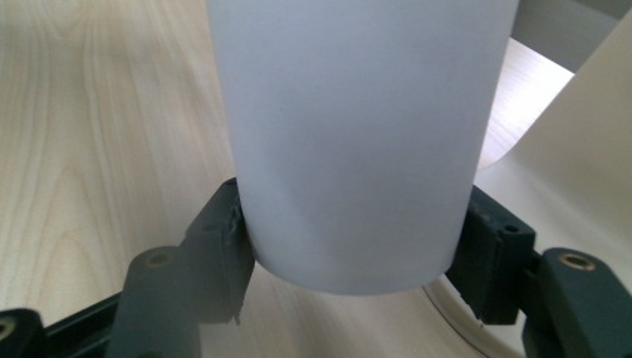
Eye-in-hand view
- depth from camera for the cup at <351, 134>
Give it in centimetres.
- 5.3 centimetres, roughly.
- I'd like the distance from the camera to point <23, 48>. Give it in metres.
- 0.208 metres from the camera.
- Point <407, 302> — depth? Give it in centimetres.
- Its depth is about 14.2 centimetres.
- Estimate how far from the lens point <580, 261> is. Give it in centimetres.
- 6.3 centimetres or so.
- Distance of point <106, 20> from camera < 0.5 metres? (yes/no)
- Yes.
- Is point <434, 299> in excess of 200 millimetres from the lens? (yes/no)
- No.
